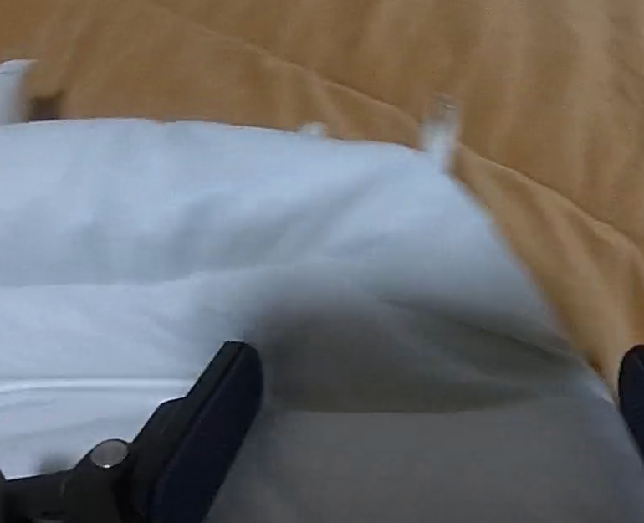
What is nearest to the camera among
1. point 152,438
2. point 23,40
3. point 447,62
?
point 152,438

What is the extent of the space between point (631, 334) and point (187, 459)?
6.04 inches

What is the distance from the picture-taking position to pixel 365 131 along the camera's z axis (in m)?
0.21

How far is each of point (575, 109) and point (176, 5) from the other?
242mm

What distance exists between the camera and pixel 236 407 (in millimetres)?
118

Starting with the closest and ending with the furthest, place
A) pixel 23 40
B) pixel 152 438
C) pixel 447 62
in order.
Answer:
pixel 152 438 < pixel 447 62 < pixel 23 40

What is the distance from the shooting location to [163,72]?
0.838 ft

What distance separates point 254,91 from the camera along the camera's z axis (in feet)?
0.78

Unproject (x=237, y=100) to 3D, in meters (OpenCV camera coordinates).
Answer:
(-0.043, -0.075, 0.234)

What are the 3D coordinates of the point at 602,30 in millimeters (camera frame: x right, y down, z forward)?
(147, -125, 225)

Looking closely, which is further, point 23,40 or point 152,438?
point 23,40

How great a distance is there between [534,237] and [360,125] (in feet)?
0.29

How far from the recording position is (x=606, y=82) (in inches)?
8.20

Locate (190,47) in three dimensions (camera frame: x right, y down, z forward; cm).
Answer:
(-7.8, -11.5, 26.1)

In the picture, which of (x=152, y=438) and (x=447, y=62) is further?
(x=447, y=62)

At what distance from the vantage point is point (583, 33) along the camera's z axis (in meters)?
0.23

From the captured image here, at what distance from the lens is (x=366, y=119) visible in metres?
0.21

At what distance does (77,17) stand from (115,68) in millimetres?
86

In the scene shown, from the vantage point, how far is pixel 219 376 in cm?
11.5

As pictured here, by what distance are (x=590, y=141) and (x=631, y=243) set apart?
0.05 m

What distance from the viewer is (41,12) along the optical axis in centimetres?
31.5

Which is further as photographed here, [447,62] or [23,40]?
[23,40]

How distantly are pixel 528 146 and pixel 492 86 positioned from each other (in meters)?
0.04
